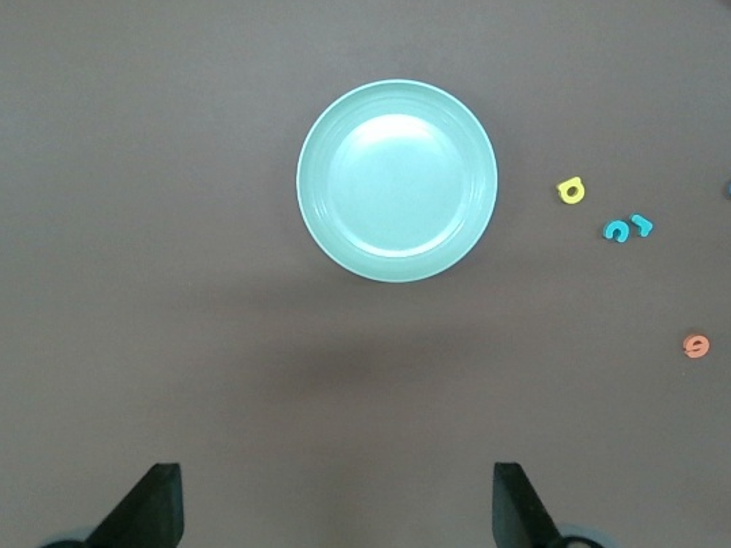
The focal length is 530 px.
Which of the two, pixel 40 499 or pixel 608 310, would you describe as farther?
pixel 40 499

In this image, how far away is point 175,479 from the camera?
155 millimetres

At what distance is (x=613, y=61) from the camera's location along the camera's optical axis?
52.1 centimetres

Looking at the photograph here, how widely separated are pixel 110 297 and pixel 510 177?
1.449 ft

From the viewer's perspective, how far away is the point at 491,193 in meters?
0.521

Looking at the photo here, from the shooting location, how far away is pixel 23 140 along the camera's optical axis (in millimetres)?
532

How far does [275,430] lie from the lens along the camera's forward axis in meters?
0.599

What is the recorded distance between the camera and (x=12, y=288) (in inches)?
22.17

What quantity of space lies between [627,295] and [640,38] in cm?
26.4

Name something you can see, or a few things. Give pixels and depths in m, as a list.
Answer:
- green plate [396, 181]: 0.536 m

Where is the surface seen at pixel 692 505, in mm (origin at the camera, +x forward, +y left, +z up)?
(625, -395, -279)

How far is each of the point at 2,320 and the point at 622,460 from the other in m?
0.718

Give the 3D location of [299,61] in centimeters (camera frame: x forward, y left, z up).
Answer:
(51.9, 6.5, 20.9)

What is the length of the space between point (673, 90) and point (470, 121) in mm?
216

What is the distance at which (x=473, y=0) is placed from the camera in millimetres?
508

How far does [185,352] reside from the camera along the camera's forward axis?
58.0 cm

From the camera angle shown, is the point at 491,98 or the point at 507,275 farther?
the point at 507,275

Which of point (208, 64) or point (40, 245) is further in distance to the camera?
point (40, 245)
